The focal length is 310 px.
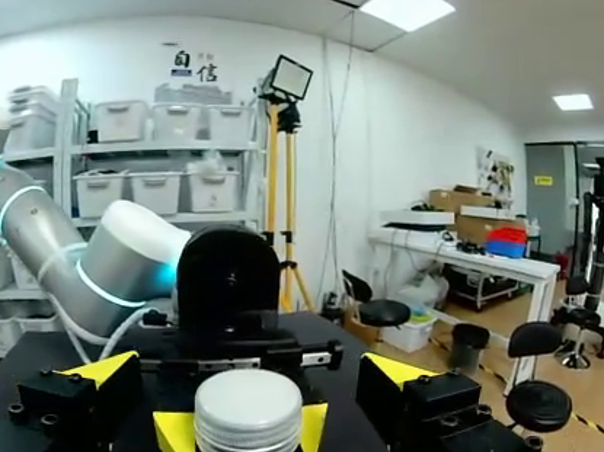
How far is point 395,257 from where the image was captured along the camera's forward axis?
2.83 meters

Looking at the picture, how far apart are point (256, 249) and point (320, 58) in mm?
2732

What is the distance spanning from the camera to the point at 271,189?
5.462 feet

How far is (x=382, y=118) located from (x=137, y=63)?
2180 mm

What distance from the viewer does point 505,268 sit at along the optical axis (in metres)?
1.43

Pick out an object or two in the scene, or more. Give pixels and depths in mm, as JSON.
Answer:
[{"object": "white ribbed screw cap", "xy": [246, 416], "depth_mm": 78}]

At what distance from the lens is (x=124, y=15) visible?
1.66 meters

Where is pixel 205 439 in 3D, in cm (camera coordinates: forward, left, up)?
(7.7, 2.8, -6.8)

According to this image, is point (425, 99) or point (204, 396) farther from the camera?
point (425, 99)

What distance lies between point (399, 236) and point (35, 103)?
2.54 m

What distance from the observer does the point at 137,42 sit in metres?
1.78

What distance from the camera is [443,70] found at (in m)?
2.89

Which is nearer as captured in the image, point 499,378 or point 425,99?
point 499,378

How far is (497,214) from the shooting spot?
97.40 inches

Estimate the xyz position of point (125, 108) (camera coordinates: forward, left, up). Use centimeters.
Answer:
(137.0, 91.6, 66.5)

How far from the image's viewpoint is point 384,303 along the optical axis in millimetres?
1734

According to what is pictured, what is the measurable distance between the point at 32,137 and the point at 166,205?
36.35 inches

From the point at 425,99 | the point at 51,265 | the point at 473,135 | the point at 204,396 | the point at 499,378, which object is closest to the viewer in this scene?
the point at 204,396
